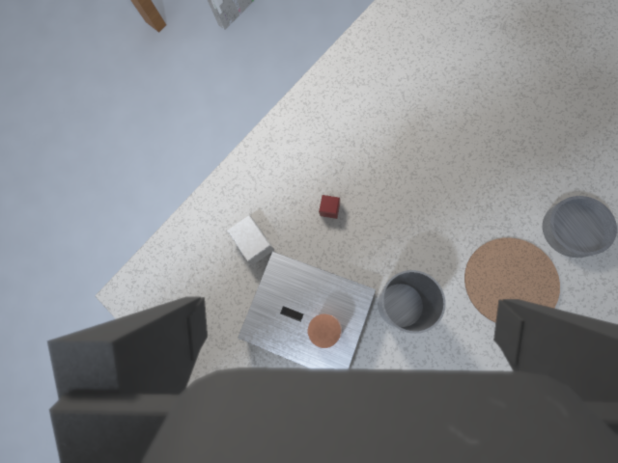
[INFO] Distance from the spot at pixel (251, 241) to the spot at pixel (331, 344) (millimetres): 147 millimetres
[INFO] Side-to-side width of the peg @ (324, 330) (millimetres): 30 millimetres
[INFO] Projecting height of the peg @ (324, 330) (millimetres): 43 millimetres
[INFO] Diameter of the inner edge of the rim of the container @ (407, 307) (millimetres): 50 millimetres
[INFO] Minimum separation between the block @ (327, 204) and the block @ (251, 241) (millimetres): 66 millimetres
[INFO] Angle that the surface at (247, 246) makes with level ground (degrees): 0°
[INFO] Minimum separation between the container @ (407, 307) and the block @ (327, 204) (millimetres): 94 millimetres
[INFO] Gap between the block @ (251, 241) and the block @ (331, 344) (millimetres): 8 millimetres
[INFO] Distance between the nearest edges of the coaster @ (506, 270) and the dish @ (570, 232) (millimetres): 12 millimetres
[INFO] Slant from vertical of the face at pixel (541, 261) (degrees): 90°
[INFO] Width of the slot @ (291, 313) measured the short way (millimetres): 9 millimetres
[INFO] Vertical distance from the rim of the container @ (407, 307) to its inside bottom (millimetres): 82 millimetres
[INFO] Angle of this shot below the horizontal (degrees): 75°
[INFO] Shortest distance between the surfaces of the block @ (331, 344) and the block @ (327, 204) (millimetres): 61 millimetres
